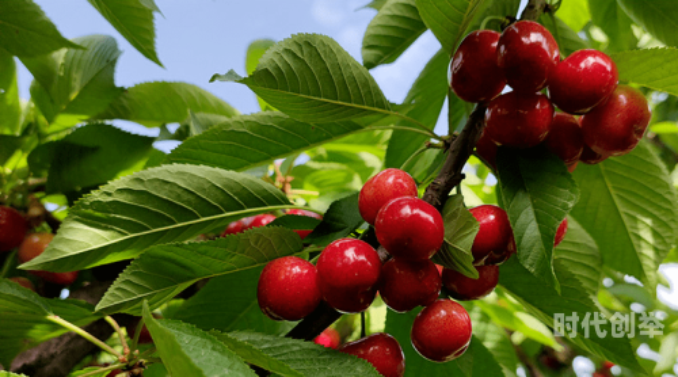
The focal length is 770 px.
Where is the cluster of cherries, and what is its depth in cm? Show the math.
Location: (537, 109)
Edges: (453, 58), (643, 133)
Apparent span = √((643 − 453)² + (133 − 58)²) = 204 px
True span ≈ 6.6 cm
Depth = focal length × true span ÷ apparent span = 770 × 6.6 ÷ 204 = 24.9 cm
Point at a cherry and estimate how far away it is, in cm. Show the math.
Location: (477, 68)
Edges: (473, 101), (480, 30)
Apparent span = √((480 − 473)² + (101 − 30)²) = 71 px
True span ≈ 2.4 cm
Depth = focal length × true span ÷ apparent span = 770 × 2.4 ÷ 71 = 26.0 cm
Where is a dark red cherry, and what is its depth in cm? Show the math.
Location: (349, 274)
Edges: (347, 239), (349, 312)
Apparent span = √((349 − 347)² + (312 − 239)²) = 73 px
True span ≈ 2.2 cm
Depth = focal length × true span ÷ apparent span = 770 × 2.2 ÷ 73 = 23.2 cm
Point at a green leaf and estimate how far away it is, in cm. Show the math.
Location: (152, 214)
Edges: (22, 266), (280, 190)
Apparent span = √((280 − 22)² + (266 − 190)²) = 269 px
True span ≈ 9.0 cm
Depth = focal length × true span ÷ apparent span = 770 × 9.0 ÷ 269 = 25.8 cm
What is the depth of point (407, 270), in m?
0.234
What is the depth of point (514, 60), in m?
0.242
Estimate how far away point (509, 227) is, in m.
0.245
